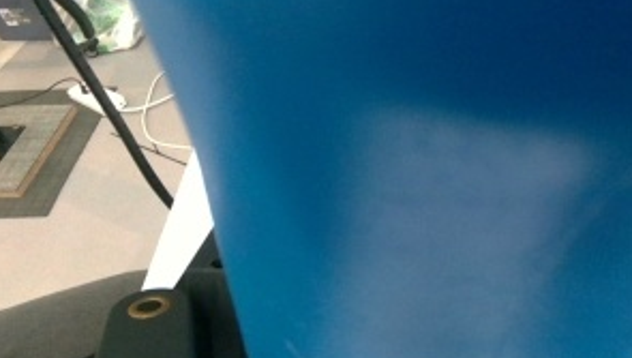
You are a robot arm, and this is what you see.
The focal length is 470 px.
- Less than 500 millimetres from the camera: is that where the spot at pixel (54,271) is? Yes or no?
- No
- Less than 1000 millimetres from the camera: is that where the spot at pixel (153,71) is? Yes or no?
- No
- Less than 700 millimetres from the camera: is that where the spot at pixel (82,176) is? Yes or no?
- No
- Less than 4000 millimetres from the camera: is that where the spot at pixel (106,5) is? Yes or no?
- Yes
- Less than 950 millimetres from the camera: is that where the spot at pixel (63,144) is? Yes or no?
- No
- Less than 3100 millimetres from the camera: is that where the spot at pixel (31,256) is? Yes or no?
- Yes
